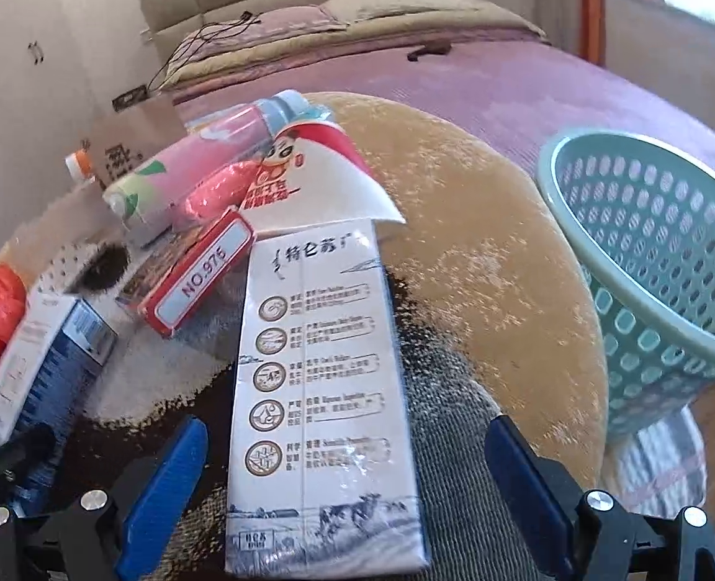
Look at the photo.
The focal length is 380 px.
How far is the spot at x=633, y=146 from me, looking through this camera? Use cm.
29.6 cm.

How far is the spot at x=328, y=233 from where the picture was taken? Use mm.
161 mm.

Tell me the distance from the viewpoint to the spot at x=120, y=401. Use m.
0.165 m.

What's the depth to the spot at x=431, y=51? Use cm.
124.2 cm.

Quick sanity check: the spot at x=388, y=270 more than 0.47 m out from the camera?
Nope.

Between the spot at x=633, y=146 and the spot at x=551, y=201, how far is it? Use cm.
19.0 cm.

